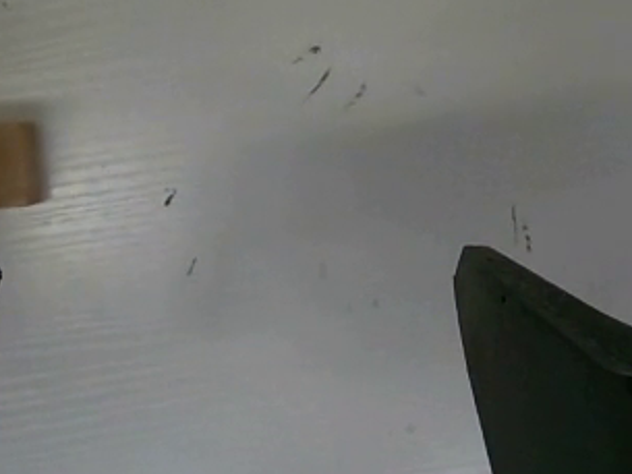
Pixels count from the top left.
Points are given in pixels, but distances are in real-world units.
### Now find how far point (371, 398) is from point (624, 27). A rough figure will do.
Around 16 centimetres

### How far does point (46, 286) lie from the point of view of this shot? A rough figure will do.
Around 29 centimetres

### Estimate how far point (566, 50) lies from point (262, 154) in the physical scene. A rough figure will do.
Around 11 centimetres

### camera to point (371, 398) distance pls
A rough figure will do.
Around 30 centimetres

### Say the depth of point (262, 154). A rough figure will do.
Around 29 centimetres

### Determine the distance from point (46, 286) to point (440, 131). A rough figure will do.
Around 15 centimetres

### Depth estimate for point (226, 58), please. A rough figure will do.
Around 29 centimetres

